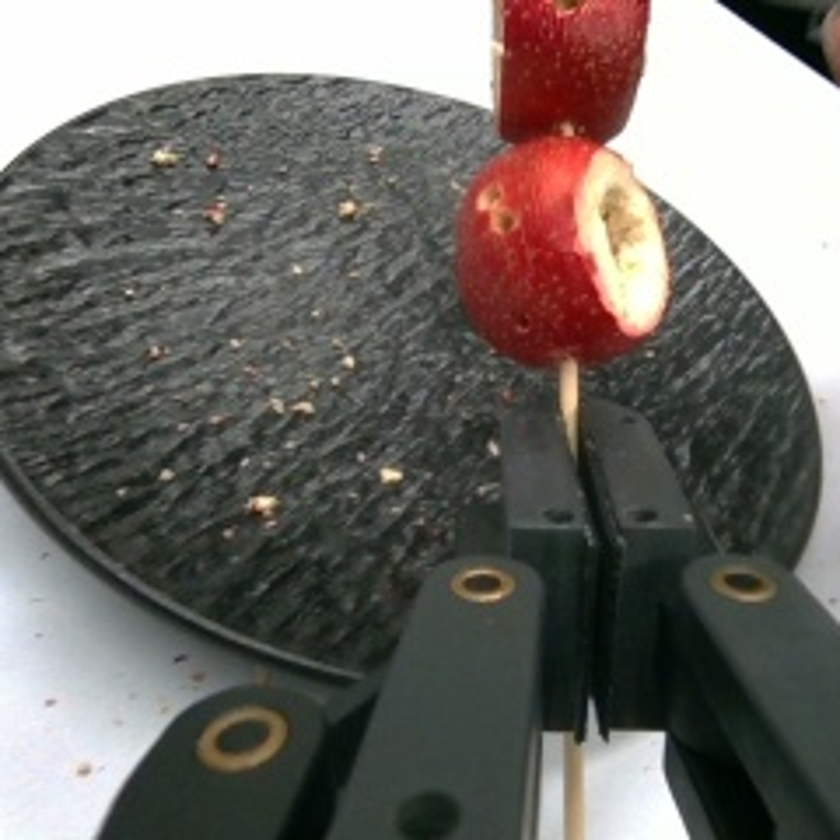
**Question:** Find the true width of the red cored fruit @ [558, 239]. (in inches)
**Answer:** Something like 1.0 inches.

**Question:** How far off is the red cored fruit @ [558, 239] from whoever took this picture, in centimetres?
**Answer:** Estimated at 8.6 centimetres.

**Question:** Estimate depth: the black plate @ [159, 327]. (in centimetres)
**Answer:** I'd estimate 16.9 centimetres.

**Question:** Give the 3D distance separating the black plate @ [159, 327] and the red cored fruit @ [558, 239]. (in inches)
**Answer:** 4.6 inches or so.

